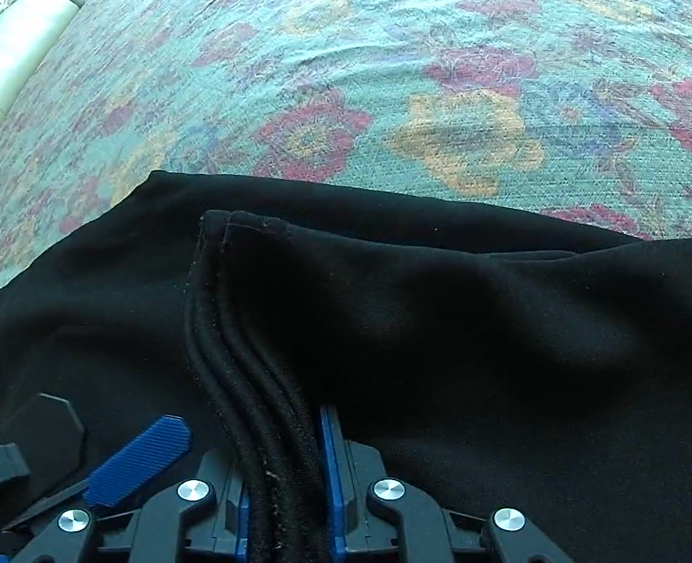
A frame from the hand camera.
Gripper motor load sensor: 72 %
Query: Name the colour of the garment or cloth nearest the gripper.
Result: Black
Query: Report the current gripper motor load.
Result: The gripper motor load is 72 %.
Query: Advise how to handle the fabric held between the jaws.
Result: Grip the layered edge firmly and lift slowly.
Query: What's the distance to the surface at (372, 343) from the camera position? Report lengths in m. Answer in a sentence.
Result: The camera depth at the surface at (372, 343) is 0.127 m.
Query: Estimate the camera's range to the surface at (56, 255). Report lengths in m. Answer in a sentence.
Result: The image puts the surface at (56, 255) at a depth of 0.268 m.
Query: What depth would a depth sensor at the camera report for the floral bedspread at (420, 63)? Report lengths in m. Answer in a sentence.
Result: The camera depth at the floral bedspread at (420, 63) is 0.235 m.
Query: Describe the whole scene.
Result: A gripper with dark jaws and blue pads is holding the folded edge of a black piece of fabric. The fabric lies on a green cloth patterned with red, yellow and blue flowers. Part of a pale object shows in the top left corner.
